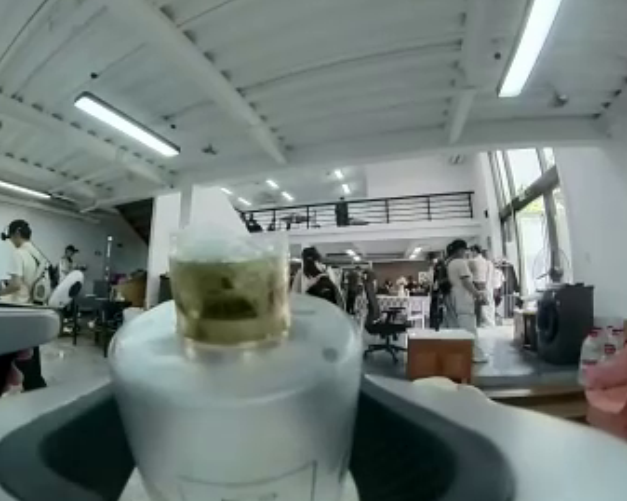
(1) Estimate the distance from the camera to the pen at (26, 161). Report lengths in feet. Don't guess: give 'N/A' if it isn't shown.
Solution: N/A
(2) Give an estimate of the distance between the point at (287, 138) and the container at (233, 425). Report lengths in feet. Don't guess: give 'N/A' if it isn't shown.
Solution: The point at (287, 138) and the container at (233, 425) are 11.3 ft apart.
